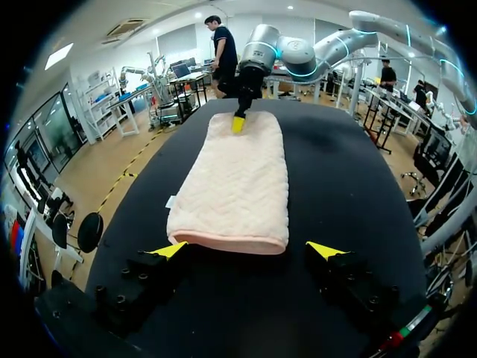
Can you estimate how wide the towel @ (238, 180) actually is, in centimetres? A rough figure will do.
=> It's about 18 cm across.
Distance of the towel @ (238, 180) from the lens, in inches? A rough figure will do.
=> About 10 in from the camera.
